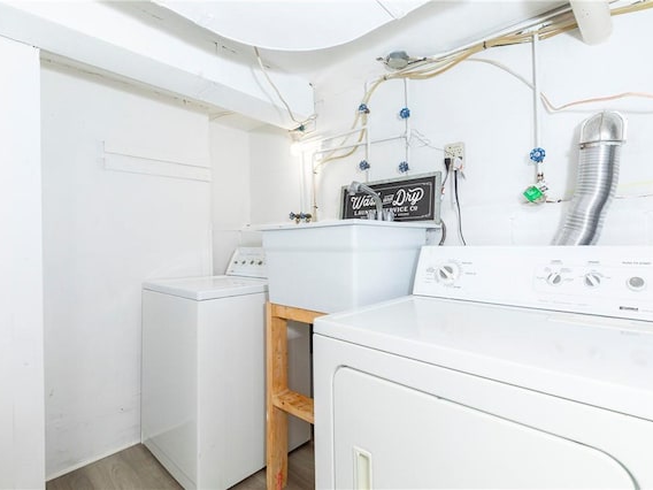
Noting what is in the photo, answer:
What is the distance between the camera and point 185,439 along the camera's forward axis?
1.58 metres

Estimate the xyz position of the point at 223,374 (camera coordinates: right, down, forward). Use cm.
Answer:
(-48, 60, 158)

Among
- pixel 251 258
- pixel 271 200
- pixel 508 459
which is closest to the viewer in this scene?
pixel 508 459

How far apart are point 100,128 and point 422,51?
1.79m

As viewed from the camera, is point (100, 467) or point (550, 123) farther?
point (100, 467)

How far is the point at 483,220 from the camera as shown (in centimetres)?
148

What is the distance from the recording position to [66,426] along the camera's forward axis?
1758mm

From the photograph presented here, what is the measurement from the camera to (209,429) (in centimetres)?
153

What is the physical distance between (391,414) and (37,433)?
1490mm

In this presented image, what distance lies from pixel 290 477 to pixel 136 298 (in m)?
1.30

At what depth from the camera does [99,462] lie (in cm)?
182

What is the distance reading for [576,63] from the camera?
1254 millimetres

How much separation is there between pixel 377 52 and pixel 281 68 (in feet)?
1.90

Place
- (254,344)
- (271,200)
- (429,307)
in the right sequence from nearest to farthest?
(429,307), (254,344), (271,200)

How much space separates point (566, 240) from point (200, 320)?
1.47m

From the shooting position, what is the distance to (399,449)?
747 millimetres

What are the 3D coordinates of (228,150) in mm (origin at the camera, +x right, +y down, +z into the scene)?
(-765, -740, 2639)

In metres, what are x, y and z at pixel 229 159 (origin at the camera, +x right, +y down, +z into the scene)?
(-0.76, -0.67, 2.65)

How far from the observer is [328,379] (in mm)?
907

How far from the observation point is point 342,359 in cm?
87

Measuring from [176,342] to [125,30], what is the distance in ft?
4.48

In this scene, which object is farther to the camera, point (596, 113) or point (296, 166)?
point (296, 166)
